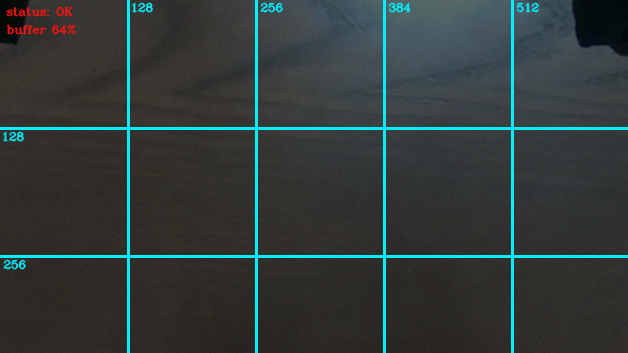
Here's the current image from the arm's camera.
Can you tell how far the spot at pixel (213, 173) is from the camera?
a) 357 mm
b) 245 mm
a
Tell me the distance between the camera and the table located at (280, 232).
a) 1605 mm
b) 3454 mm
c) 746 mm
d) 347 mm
d
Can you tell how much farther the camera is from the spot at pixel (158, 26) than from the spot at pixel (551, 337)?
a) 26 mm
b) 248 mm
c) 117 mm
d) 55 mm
d
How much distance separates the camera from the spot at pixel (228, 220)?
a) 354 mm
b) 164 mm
a
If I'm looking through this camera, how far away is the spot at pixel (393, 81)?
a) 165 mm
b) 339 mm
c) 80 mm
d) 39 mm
b
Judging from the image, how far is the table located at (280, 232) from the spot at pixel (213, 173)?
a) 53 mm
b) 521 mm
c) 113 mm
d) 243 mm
a
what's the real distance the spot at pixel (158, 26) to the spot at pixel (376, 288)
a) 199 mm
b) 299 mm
a
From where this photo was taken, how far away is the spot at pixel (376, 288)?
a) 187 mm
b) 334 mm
b
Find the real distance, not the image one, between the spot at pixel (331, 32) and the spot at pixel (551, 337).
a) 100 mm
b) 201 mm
b
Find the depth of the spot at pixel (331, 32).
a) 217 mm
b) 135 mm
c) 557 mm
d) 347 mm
d
